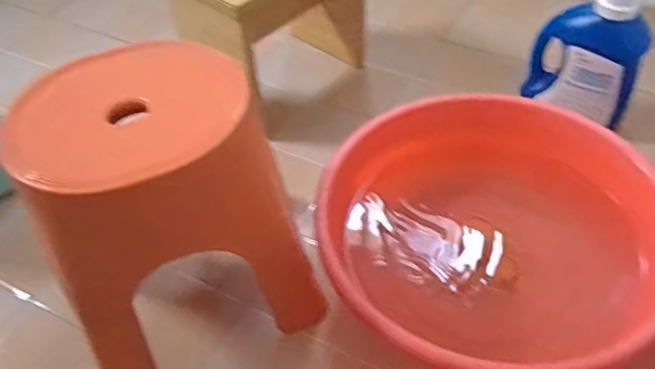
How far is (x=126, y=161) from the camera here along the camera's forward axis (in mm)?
587

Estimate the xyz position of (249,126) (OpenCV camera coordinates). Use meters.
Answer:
(-0.083, -0.060, 0.619)

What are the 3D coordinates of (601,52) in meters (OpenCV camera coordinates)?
(0.447, -0.213, 0.958)

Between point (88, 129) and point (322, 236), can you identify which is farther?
point (322, 236)

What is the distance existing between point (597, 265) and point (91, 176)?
0.621 meters

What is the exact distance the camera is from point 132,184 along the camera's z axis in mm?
559

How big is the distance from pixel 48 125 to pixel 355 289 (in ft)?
1.270

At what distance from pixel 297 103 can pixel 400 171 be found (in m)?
0.300

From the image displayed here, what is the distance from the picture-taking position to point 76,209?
22.03 inches

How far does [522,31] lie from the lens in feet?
4.468

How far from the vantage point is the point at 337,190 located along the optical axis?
82.9 centimetres

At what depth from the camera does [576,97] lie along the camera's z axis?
40.06 inches

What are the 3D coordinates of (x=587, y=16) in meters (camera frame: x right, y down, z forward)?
(0.410, -0.262, 0.931)

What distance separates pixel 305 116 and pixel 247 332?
473 mm

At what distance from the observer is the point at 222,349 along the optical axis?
77.5 centimetres

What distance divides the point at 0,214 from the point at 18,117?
1.425 feet

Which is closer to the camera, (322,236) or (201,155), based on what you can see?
(201,155)

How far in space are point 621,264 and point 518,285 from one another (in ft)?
0.461

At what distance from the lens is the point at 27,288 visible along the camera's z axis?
40.11 inches

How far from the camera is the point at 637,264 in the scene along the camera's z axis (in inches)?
27.59
